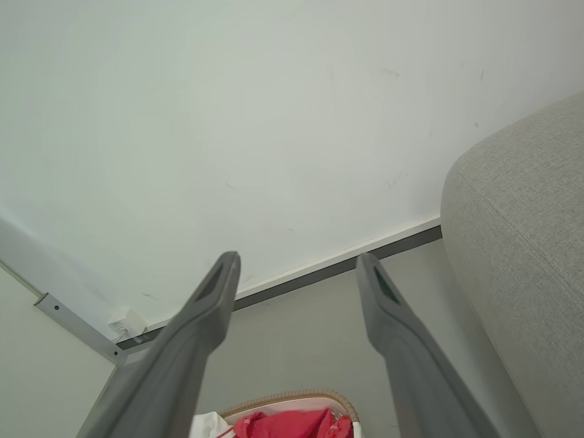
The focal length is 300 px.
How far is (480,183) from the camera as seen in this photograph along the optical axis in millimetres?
356

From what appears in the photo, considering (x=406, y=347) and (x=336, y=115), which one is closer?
(x=406, y=347)

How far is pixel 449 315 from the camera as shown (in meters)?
0.589

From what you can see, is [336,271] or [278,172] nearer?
[278,172]

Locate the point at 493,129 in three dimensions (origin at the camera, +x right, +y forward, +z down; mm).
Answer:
(431, 629, -194)

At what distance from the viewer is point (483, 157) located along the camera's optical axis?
1.253ft

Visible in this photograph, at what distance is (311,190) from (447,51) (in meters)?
0.388

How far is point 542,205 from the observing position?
26.9 cm

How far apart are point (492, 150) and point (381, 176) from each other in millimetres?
332

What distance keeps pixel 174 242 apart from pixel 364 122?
59.5 cm

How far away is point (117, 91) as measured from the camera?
658 millimetres

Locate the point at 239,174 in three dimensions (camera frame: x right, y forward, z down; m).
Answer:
(-0.125, 0.733, -0.106)

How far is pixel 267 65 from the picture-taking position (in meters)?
0.608

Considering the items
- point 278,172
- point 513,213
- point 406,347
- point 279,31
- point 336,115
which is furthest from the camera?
point 278,172

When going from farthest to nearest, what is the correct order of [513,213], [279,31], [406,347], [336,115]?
1. [336,115]
2. [279,31]
3. [513,213]
4. [406,347]

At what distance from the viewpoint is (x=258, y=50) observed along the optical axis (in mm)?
597

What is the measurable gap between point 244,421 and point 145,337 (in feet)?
2.469

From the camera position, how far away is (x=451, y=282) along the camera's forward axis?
25.49 inches

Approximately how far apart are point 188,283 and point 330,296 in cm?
44.9

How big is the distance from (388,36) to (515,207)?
1.399 feet

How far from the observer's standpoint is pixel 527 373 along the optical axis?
26.4cm

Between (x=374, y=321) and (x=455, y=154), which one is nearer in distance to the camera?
(x=374, y=321)

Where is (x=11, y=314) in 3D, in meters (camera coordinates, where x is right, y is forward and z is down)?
(-0.714, 0.734, 0.241)
